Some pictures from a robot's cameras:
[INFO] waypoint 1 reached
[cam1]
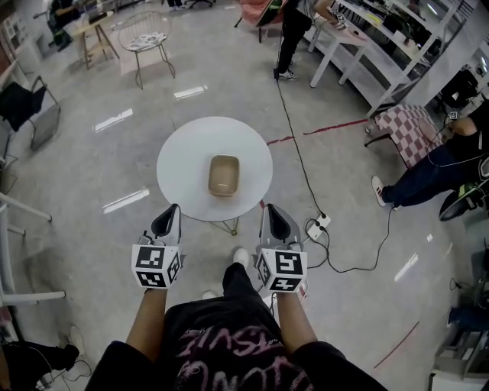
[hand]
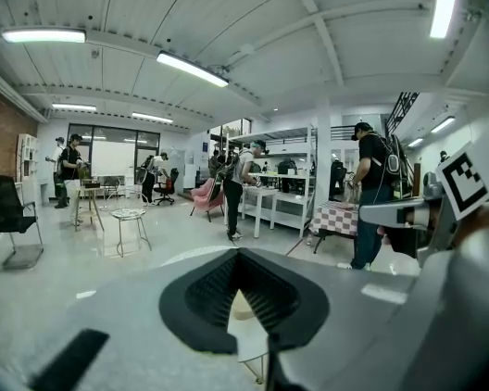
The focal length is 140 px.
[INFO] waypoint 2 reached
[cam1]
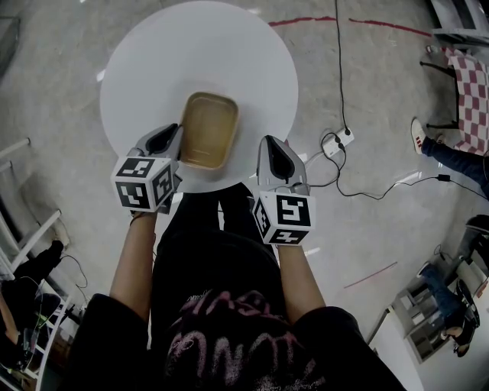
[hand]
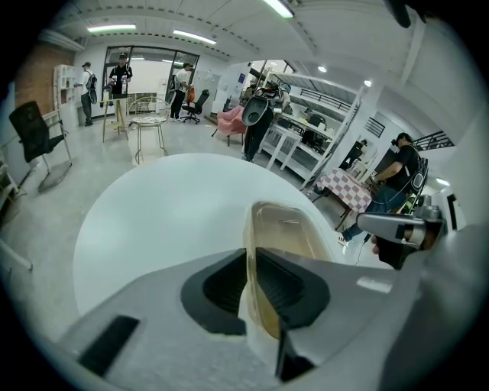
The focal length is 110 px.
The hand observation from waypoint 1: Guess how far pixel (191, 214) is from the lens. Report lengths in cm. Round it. 296 centimeters
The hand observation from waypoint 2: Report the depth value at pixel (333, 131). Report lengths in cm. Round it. 146 centimeters
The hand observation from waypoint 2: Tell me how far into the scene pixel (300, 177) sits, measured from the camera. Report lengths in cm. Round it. 225 centimeters
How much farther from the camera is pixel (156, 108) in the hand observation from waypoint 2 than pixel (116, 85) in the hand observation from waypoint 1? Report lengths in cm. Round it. 106 centimeters
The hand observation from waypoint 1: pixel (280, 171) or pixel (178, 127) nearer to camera Pixel (280, 171)
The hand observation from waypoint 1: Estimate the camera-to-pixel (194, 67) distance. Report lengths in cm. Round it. 138 centimeters
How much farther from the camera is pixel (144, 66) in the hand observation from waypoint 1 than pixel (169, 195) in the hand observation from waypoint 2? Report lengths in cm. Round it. 122 centimeters
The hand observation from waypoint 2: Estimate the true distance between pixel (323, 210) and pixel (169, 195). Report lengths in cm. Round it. 200 centimeters
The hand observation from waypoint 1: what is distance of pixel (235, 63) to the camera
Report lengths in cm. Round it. 169 centimeters
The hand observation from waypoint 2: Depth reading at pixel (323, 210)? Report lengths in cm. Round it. 164 centimeters
